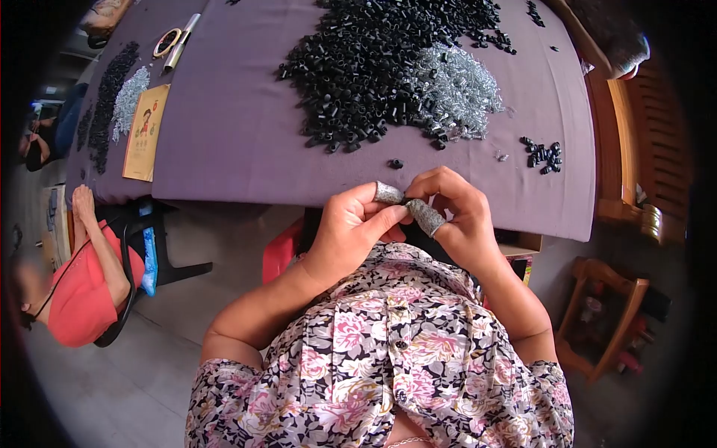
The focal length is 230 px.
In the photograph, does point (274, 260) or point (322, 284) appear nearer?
point (322, 284)

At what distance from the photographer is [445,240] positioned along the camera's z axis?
217mm

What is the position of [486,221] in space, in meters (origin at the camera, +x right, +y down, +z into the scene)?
(0.131, -0.016, 0.201)

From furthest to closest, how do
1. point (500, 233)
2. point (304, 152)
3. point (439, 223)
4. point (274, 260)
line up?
point (500, 233) → point (274, 260) → point (304, 152) → point (439, 223)

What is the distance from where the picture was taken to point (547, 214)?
0.294 meters

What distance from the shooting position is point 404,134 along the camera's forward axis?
11.05 inches

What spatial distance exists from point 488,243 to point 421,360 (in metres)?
0.133

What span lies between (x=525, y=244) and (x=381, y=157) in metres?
0.807

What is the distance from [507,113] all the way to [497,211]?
165 millimetres

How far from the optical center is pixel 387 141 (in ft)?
0.932

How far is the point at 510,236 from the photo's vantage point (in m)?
0.796

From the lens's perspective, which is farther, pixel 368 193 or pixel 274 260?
pixel 274 260

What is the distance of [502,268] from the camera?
220 mm

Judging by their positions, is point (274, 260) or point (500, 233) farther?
point (500, 233)

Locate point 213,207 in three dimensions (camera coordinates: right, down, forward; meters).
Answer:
(-0.630, -0.131, 0.869)

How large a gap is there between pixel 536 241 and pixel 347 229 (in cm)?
82.8

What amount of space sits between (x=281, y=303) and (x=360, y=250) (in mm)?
112

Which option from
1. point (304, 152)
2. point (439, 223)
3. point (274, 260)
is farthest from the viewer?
point (274, 260)

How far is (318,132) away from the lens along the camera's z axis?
273 mm

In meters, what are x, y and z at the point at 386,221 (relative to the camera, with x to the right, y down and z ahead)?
(0.031, -0.016, 0.232)

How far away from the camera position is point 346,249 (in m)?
0.221

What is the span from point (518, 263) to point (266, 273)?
0.880m

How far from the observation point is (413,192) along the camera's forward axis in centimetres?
22.9
